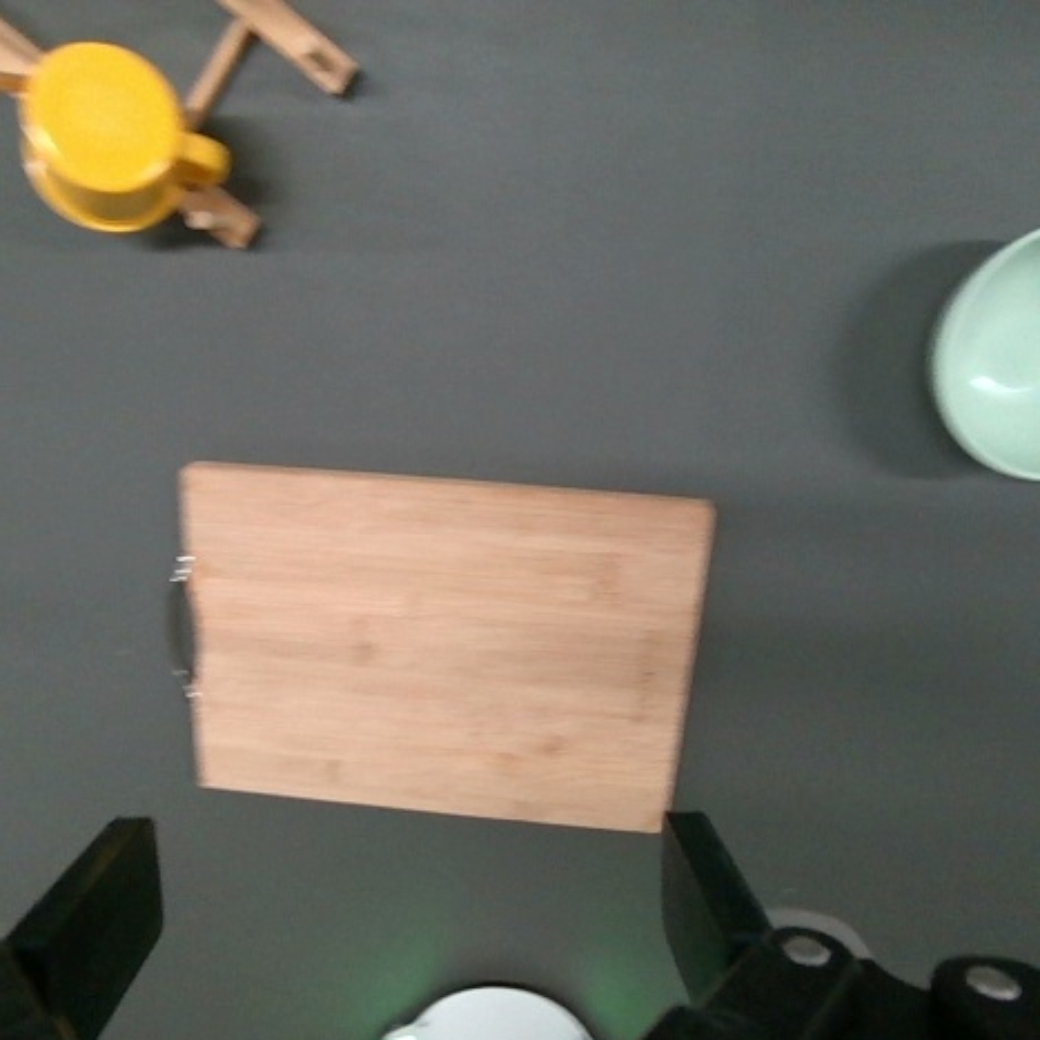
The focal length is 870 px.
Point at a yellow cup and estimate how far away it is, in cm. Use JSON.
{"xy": [112, 157], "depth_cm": 40.4}
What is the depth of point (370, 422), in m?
0.537
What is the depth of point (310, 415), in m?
0.539
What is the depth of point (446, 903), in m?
0.645
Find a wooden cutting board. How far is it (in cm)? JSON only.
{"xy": [419, 644], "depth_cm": 56.9}
